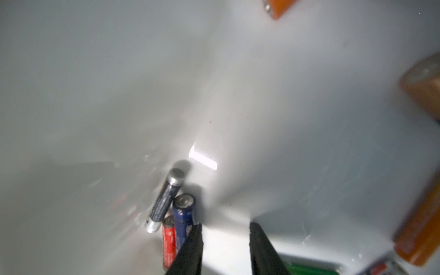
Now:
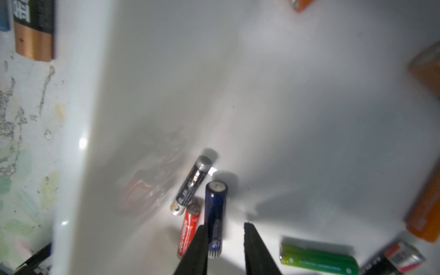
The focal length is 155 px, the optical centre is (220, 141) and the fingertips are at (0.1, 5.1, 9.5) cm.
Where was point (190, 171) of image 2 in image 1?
[162, 187]
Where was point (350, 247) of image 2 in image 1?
[337, 264]
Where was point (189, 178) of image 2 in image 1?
[161, 194]
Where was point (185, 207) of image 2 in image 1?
[160, 222]
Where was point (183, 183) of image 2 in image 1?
[156, 199]
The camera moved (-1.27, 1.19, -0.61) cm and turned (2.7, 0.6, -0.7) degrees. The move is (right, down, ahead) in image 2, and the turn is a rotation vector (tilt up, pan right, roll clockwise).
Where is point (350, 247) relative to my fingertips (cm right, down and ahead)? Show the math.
In image 1: (337, 264)
Lens distortion: small
With the camera's turn undone = (337, 264) rotated by (-2.7, -0.6, 0.7) degrees = (337, 277)
Parallax in y = 277 - 247 = 30 px
Pixels from centre = 277 - 141 = 136 px
Depth = (focal length * move down - pixels from centre * move ahead) / parallax = (155 * 1.19 - 136 * (-0.61)) / 30 = (184.45 - (-82.96)) / 30 = 267.41 / 30 = 8.9 cm
Right of the camera ~ 7.5 cm
Down from the camera ~ 5.7 cm
From the fingertips = (right, down, depth) - fingertips = (7.5, 5.7, 8.9) - (0.1, 5.1, 9.5) = (7.4, 0.6, -0.6) cm
Between the fingers? no
